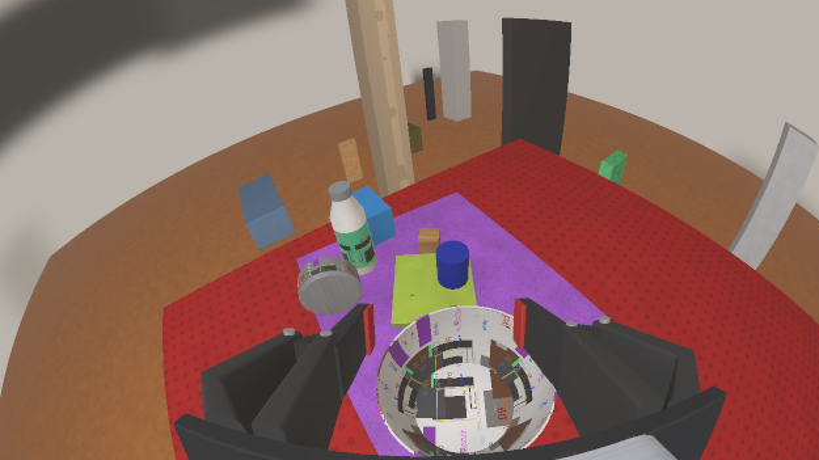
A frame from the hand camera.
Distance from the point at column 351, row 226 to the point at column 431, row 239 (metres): 0.126 m
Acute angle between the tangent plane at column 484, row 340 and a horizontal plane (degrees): 74 deg
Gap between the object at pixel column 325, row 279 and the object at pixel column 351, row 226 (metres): 0.028 m
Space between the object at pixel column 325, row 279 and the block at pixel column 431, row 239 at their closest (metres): 0.104 m
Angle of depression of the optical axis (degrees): 40 deg
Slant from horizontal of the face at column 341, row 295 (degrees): 90 deg
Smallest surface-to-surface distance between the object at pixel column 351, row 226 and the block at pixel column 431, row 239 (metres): 0.068 m
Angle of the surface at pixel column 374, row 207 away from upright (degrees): 89 deg
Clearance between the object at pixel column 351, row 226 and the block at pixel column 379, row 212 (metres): 0.016 m
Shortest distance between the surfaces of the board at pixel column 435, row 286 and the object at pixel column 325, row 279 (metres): 0.042 m
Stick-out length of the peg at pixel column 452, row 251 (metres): 0.051 m
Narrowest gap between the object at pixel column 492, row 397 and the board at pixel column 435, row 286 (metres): 0.047 m
